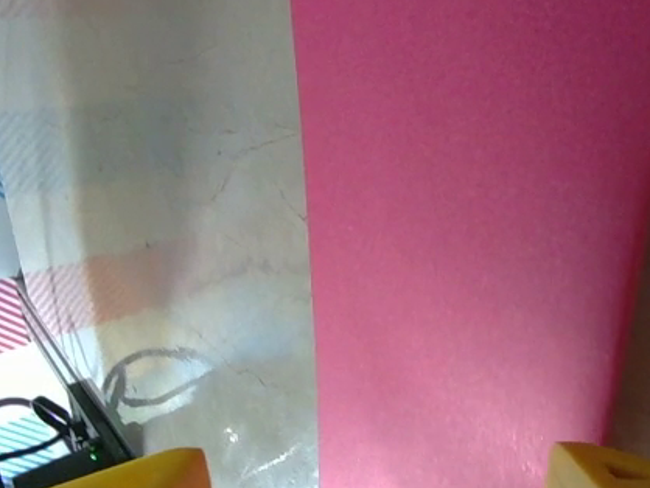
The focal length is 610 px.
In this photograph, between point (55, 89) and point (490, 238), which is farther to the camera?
point (55, 89)

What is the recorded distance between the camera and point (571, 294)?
10.1 cm

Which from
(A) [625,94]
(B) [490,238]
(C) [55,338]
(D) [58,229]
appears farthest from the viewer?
(C) [55,338]

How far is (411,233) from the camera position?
0.133m

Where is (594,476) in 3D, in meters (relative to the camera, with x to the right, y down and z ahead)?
(0.034, 0.030, 0.075)

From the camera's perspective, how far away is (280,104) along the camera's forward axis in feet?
0.548

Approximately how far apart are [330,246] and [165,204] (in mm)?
116

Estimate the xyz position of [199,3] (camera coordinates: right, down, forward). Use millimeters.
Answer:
(-38, -74, 190)

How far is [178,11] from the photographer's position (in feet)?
0.672

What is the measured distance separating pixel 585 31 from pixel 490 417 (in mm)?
76

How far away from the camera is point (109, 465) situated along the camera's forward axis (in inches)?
17.17

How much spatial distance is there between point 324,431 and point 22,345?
63.3 centimetres

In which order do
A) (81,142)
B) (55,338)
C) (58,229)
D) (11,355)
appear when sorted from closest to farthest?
(81,142)
(58,229)
(55,338)
(11,355)

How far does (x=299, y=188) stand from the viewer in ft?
0.553

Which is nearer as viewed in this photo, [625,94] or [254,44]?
[625,94]

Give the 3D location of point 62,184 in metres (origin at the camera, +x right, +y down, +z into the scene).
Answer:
(-0.163, -0.037, 0.392)

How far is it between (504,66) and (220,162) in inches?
4.81

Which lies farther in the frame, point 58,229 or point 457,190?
point 58,229

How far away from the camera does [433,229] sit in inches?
4.98

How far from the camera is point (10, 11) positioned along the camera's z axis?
39.7 centimetres

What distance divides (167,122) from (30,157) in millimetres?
275

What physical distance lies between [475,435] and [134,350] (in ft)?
0.857

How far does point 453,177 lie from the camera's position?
4.64 inches
